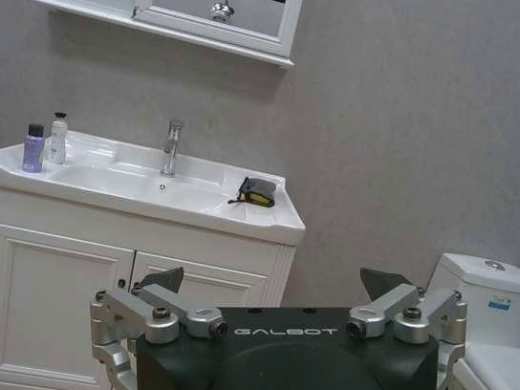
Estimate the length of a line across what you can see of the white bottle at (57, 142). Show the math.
Real size ≈ 14.4 cm
Opposite edges: (56, 163), (60, 113)
Size in pixels = √((60 − 56)² + (163 − 113)²) = 50 px
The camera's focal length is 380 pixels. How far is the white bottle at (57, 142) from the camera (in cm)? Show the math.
Distance = focal length × real size ÷ size in pixels = 380 × 14.4 ÷ 50 = 109.4 cm
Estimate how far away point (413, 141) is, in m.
1.32
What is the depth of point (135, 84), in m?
1.23
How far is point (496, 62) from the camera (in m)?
1.26
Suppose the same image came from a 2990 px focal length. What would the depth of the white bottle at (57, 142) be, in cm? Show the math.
Distance = focal length × real size ÷ size in pixels = 2990 × 14.4 ÷ 50 = 861.1 cm
